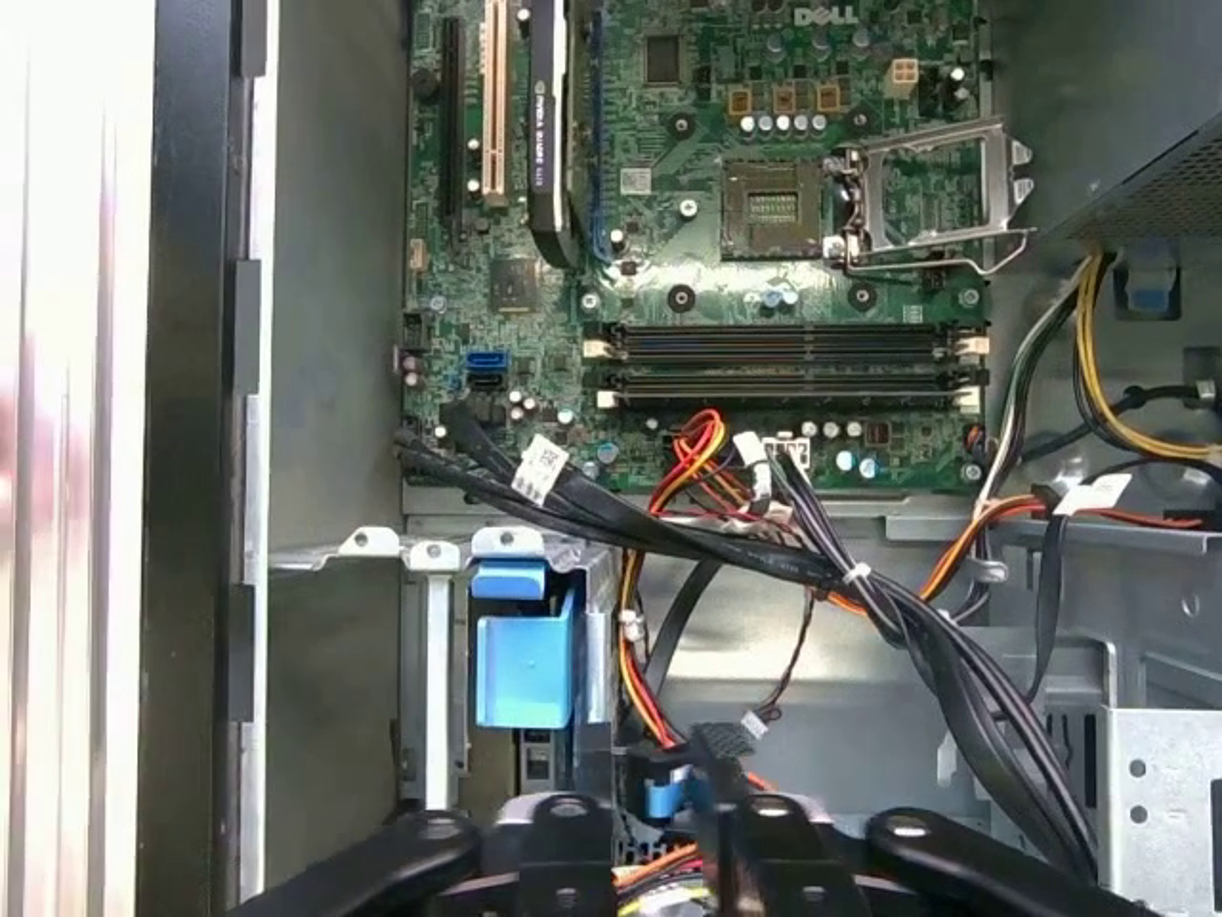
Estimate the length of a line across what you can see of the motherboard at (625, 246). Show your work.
Actual span ≈ 23.9 cm
Endpoints: (407, 246), (988, 246)
Span in pixels = 988 − 407 = 581 px
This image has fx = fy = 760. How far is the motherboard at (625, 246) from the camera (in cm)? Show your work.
Distance from the camera = focal length × actual span ÷ span in pixels = 760 × 23.9 ÷ 581 = 31.3 cm
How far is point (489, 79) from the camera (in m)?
0.318
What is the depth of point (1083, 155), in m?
0.251
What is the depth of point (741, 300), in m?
0.319
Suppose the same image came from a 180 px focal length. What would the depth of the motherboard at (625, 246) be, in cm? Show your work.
Distance from the camera = focal length × actual span ÷ span in pixels = 180 × 23.9 ÷ 581 = 7.4 cm
